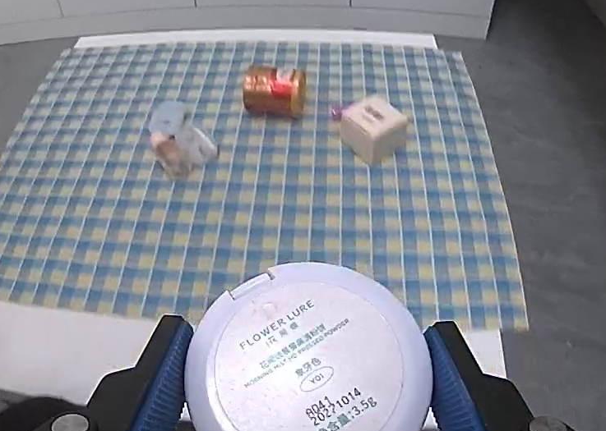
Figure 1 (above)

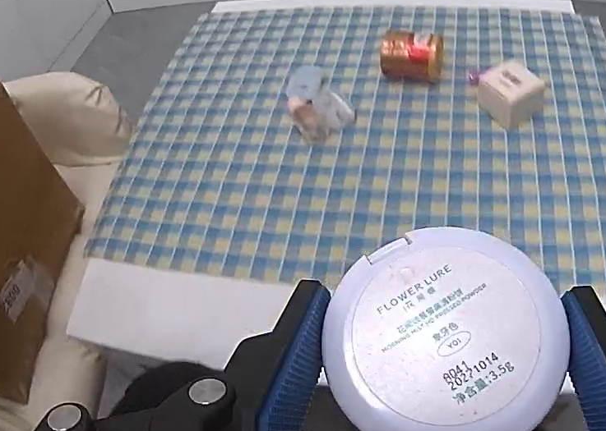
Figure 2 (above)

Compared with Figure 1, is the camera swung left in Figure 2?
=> yes
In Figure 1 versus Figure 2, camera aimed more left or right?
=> right
